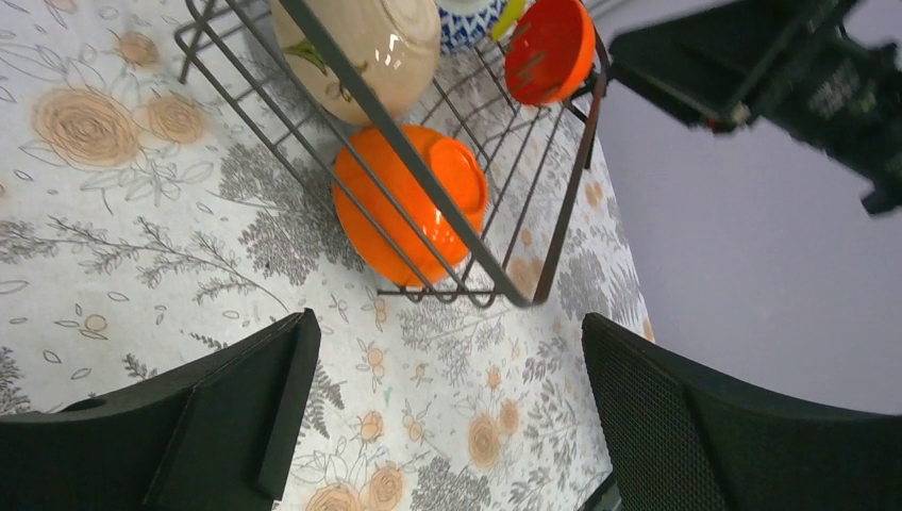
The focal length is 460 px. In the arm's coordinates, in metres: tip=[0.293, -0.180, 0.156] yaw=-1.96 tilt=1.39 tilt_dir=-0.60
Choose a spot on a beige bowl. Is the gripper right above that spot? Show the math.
Beige bowl: pixel (386, 31)
Going straight down, the gripper lands at: (239, 372)
Offset right in the image ≈ 0.011 m
Offset up in the image ≈ 0.190 m
Image right, in the arm's axes = (cos(yaw), sin(yaw)) = (cos(-1.96), sin(-1.96)) = (-0.379, -0.925)
Image up, in the arm's axes = (-sin(yaw), cos(yaw)) = (0.925, -0.379)
Move = offset right * image right + offset up * image up = 0.011 * (-0.379, -0.925) + 0.190 * (0.925, -0.379) = (0.172, -0.082) m
Goal = tip + move = (0.293, -0.180) + (0.172, -0.082) = (0.465, -0.262) m
Distance to move = sqrt(0.172^2 + (-0.082)^2) = 0.191 m
Lined up (within 0.02 m)? 0.191 >= 0.02, so no
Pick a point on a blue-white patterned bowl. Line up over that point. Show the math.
Blue-white patterned bowl: pixel (458, 29)
Going straight down, the gripper lands at: (239, 372)
Offset right in the image ≈ 0.087 m
Offset up in the image ≈ 0.270 m
Image right, in the arm's axes = (cos(yaw), sin(yaw)) = (cos(-1.96), sin(-1.96)) = (-0.379, -0.925)
Image up, in the arm's axes = (-sin(yaw), cos(yaw)) = (0.925, -0.379)
Move = offset right * image right + offset up * image up = 0.087 * (-0.379, -0.925) + 0.270 * (0.925, -0.379) = (0.217, -0.183) m
Goal = tip + move = (0.293, -0.180) + (0.217, -0.183) = (0.510, -0.363) m
Distance to move = sqrt(0.217^2 + (-0.183)^2) = 0.284 m
Already lined up (within 0.02 m)? 0.284 >= 0.02, so no
